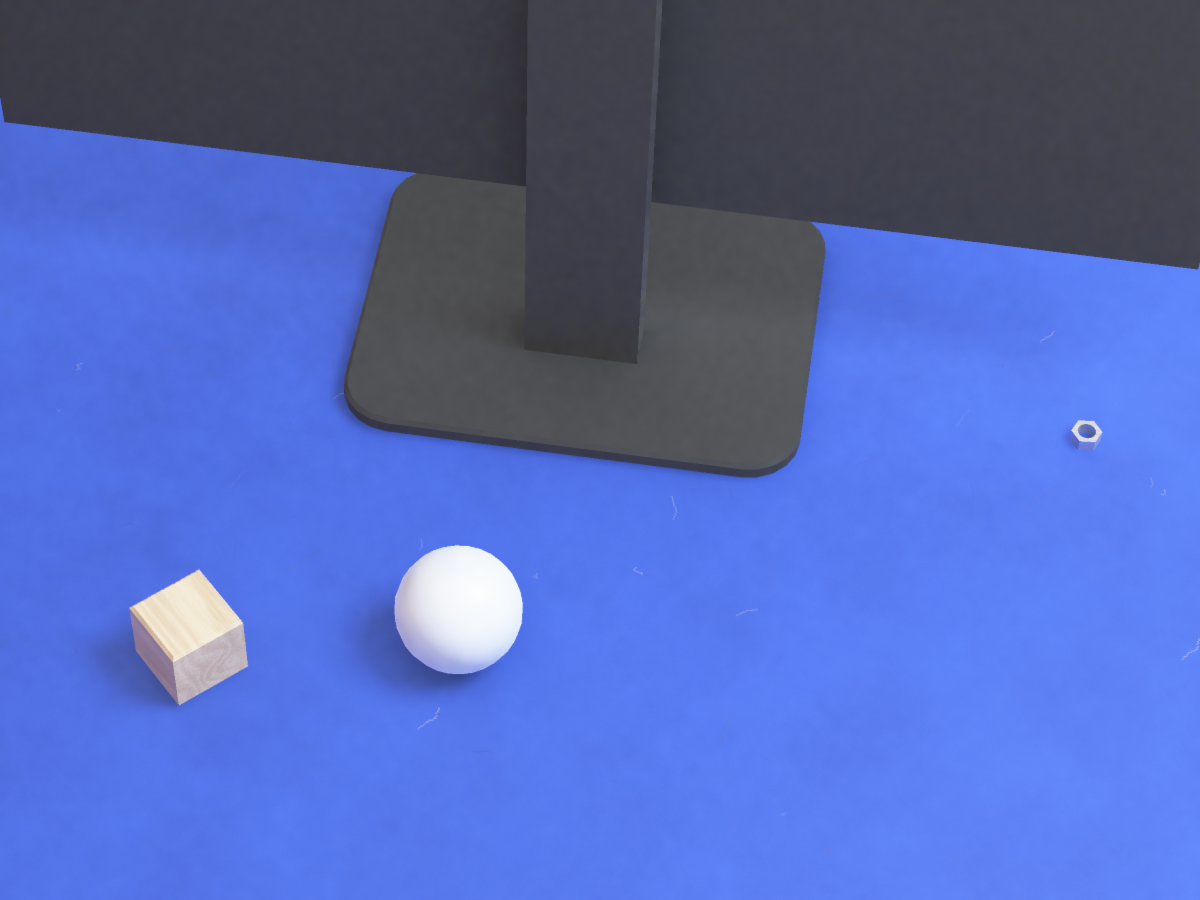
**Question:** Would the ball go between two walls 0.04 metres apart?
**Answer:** No

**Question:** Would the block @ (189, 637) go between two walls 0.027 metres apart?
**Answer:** No

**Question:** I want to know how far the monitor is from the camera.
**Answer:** 1.35 metres

